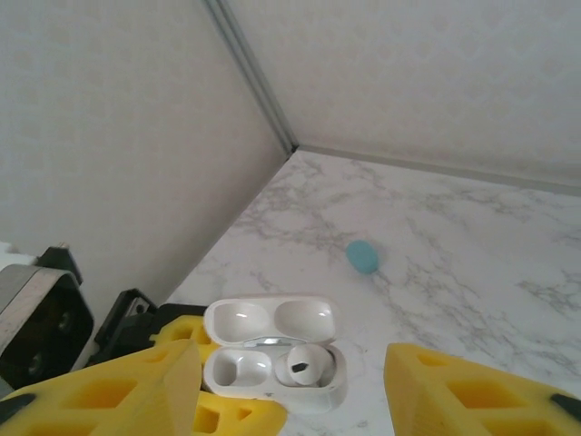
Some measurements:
Q: Determine whether the case at (x=257, y=329) is wider than 8.8 cm. (yes/no)
A: No.
Q: Roughly how far is the case at (x=257, y=329) from the earbud at (x=307, y=365) in the actual scene in cm? No need to be exact. Tell me briefly.
A: Approximately 3 cm.
Q: Checking: how far is the case at (x=257, y=329) from my camera right now in cm? No need to be exact. Tell me briefly.
A: 15 cm or so.
Q: Checking: how far is the earbud at (x=307, y=365) from my camera right now in cm? No need to be exact. Tell me briefly.
A: 14 cm or so.
